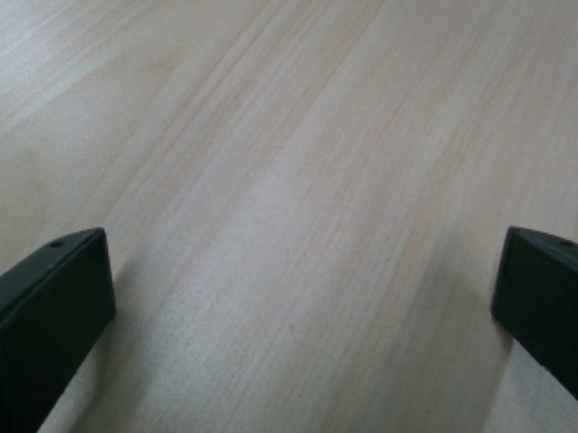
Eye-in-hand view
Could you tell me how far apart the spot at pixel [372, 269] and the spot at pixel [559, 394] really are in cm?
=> Roughly 4.8 cm in a straight line.
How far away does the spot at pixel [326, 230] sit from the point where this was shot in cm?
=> 10.7 cm from the camera.
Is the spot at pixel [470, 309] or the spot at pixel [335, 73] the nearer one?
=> The spot at pixel [470, 309] is nearer.
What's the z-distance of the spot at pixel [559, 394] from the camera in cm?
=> It's roughly 9.1 cm from the lens.
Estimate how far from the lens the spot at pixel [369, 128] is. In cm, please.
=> Around 12.4 cm.
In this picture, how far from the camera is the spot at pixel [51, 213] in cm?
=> Close to 10.4 cm.
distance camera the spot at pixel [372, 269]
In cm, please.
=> It's roughly 10.3 cm from the lens.
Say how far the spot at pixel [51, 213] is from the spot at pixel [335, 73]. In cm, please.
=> Estimated: 9.9 cm.
